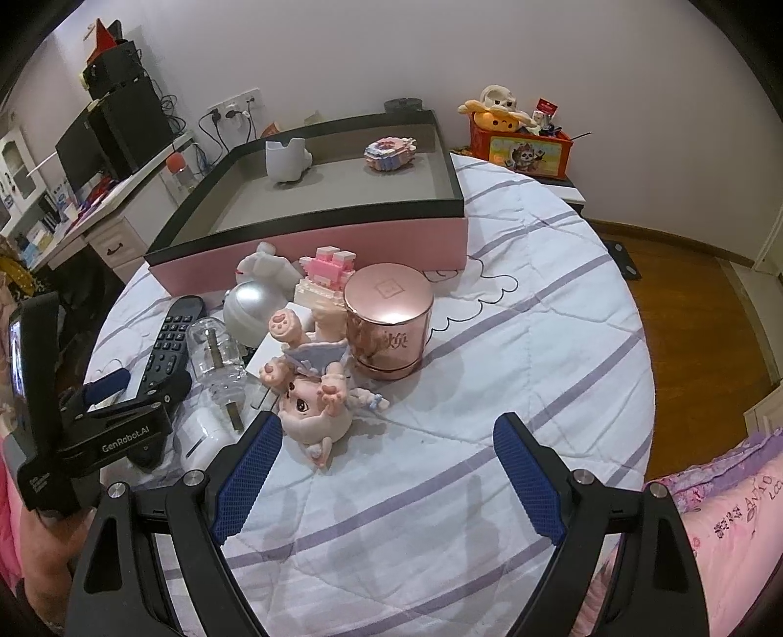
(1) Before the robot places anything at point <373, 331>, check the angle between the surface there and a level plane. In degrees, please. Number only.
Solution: 76
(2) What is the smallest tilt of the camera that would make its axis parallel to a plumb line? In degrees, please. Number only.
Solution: 37
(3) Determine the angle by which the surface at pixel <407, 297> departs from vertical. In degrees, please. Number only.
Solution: 85
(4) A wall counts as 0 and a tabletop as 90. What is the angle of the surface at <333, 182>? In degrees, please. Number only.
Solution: 89
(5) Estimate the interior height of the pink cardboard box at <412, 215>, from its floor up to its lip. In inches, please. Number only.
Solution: 2.1
